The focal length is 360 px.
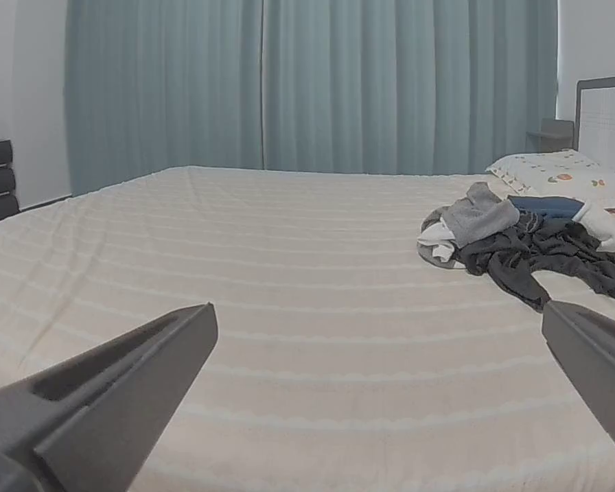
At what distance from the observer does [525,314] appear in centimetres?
52.5

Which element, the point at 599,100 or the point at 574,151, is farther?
the point at 574,151

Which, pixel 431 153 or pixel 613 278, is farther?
pixel 431 153

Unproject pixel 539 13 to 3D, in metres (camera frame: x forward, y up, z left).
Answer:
(1.372, 1.205, -1.246)

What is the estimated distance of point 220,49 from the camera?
6.227 feet

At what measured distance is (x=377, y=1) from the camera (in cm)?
157.6

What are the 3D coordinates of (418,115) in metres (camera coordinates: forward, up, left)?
(1.768, 0.690, -0.593)

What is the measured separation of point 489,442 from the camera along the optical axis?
33.4cm

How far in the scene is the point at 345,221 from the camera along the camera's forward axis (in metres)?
1.007

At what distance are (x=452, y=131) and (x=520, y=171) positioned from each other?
0.666m

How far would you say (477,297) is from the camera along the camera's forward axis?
0.593 m

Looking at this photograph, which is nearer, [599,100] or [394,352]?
[394,352]

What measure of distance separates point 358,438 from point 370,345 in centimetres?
15.9

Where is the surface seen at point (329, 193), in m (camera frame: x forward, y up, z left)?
(1.327, 0.194, -0.078)

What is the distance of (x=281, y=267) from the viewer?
0.756 meters

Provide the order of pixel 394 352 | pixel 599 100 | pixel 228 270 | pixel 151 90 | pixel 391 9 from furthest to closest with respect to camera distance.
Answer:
pixel 151 90, pixel 391 9, pixel 599 100, pixel 228 270, pixel 394 352

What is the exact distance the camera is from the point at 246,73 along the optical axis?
1913 millimetres

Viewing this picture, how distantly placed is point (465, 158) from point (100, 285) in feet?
5.832

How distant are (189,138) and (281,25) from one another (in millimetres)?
912

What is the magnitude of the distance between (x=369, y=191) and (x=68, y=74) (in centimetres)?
244.6

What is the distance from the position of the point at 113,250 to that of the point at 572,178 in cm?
130.3

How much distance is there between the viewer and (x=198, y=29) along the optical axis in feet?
6.193

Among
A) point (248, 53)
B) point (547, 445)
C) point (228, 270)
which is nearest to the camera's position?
point (547, 445)
